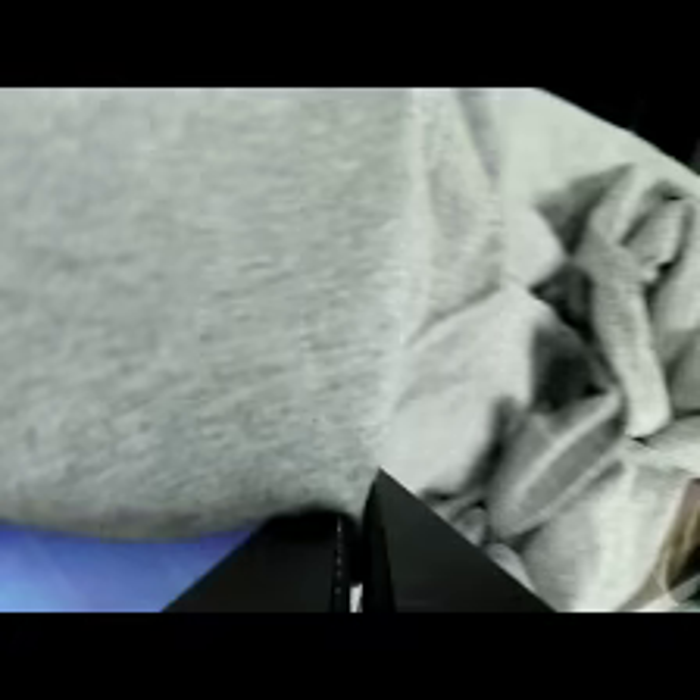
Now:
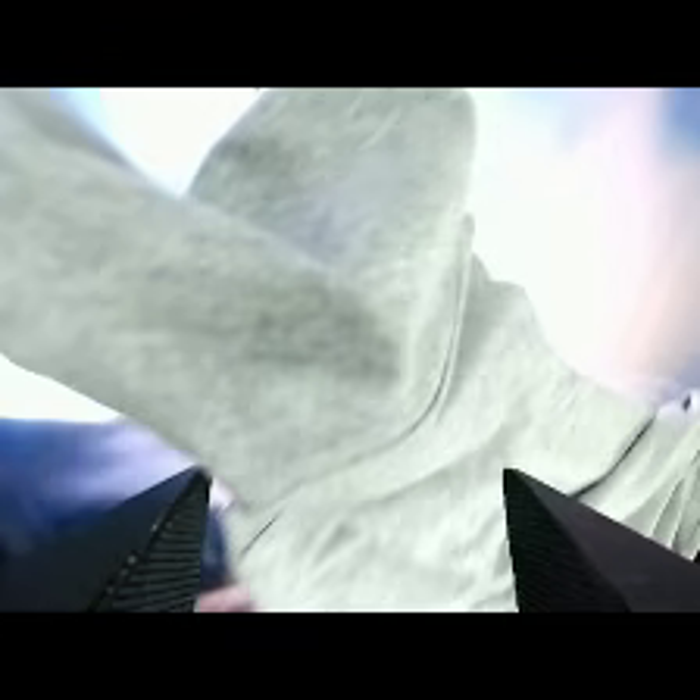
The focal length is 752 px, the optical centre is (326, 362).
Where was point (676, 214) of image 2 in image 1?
out of view
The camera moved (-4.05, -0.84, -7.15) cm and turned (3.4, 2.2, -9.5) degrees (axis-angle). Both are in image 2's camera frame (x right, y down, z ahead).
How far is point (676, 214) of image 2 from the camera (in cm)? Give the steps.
Same point in image 1: out of view, so can't triangulate
Depth by eye ≈ 44.2 cm
